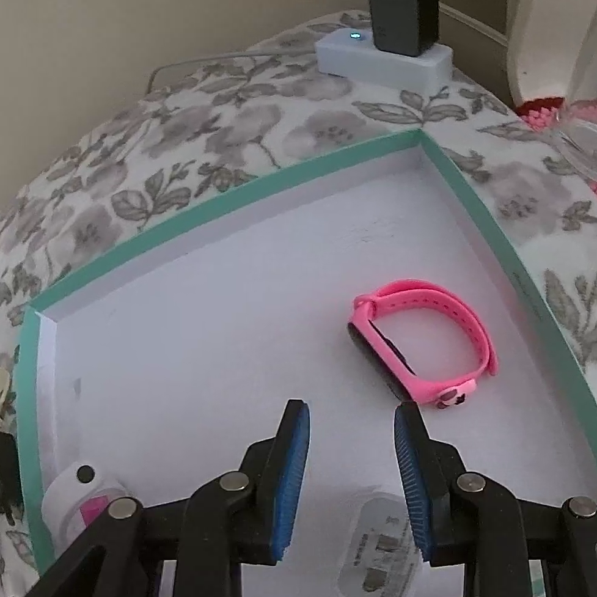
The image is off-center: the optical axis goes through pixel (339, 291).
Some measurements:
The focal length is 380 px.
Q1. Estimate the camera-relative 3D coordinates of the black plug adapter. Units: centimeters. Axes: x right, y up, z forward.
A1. (3.9, 21.8, 19.5)

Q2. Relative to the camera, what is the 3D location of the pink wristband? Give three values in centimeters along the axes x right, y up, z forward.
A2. (2.8, 0.8, 17.0)

